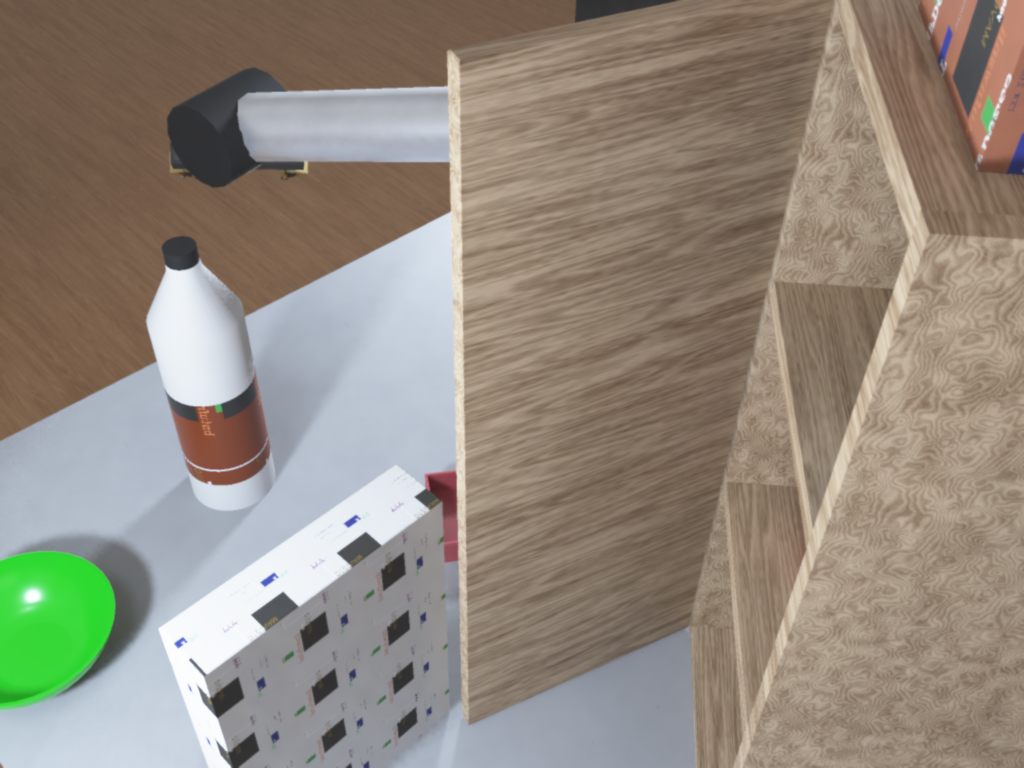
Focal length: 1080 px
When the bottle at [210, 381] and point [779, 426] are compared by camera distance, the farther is the bottle at [210, 381].
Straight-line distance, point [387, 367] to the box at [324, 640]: 58.6 centimeters.
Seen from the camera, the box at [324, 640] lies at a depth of 75.4 centimeters.
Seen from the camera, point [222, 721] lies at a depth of 71.1 centimeters.
